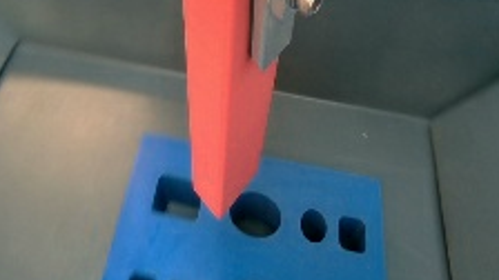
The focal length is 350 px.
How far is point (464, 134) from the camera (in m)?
0.36
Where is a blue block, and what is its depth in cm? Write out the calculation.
Location: (312, 265)
Edges: (110, 255), (384, 255)
Size in pixels = 384 - 110 = 274 px
Actual size ≈ 22.9 cm
Distance from the camera = focal length · actual size / size in pixels = 350 · 22.9 / 274 = 29.3 cm
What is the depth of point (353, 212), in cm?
30.3
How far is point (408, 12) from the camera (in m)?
0.34
